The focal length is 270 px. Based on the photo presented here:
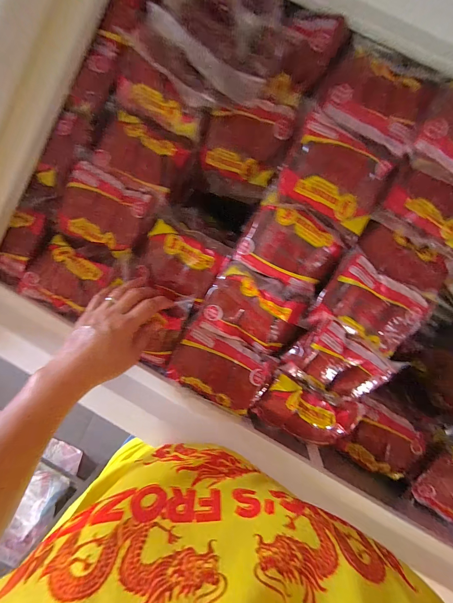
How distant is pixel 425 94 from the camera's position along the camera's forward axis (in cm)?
32.2

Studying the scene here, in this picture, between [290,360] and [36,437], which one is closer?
[36,437]

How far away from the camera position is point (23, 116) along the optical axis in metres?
0.343

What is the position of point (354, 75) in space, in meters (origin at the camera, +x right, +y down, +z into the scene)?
(0.154, -0.272, 0.327)

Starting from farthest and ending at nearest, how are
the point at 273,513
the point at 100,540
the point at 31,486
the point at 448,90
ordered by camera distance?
1. the point at 31,486
2. the point at 448,90
3. the point at 273,513
4. the point at 100,540

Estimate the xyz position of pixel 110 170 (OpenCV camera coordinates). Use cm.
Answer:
(-16.5, -18.7, 38.8)

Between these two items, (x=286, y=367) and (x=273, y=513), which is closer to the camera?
(x=273, y=513)

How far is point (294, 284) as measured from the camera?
349 mm

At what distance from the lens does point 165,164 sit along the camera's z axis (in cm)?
39.7

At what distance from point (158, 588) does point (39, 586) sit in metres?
0.064

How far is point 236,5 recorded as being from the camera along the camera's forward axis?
31.2cm

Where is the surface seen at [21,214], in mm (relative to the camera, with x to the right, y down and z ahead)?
(-289, -122, 383)

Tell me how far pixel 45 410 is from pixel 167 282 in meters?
0.202

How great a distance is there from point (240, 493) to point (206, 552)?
56 mm

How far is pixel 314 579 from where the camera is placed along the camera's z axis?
0.545 feet

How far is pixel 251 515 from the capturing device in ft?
0.644

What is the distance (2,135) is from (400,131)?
1.591 ft

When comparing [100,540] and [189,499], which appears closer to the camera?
[100,540]

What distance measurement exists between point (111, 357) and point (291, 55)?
1.353 ft

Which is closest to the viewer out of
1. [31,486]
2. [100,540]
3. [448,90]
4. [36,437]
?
[100,540]

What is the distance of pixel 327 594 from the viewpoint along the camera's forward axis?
16.2 centimetres

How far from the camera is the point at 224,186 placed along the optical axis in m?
0.397

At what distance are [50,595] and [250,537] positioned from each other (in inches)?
4.47
